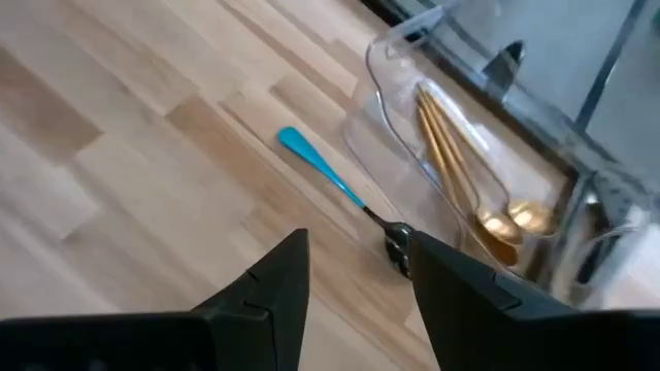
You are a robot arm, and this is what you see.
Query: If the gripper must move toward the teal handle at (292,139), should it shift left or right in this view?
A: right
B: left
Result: B
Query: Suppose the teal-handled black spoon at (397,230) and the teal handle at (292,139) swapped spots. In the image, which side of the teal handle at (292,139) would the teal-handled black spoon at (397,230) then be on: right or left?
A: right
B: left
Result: B
